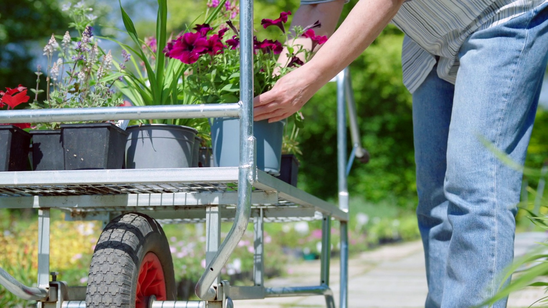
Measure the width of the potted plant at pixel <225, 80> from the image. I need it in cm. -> 33.8 cm
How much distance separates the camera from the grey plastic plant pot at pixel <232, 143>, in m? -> 1.870 m
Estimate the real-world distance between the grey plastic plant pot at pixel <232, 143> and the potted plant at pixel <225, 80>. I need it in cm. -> 15.3 cm
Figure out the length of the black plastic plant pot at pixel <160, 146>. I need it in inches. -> 6.6 in
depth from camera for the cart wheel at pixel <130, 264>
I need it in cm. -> 176.0 cm
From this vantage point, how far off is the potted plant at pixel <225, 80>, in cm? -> 191.6 cm
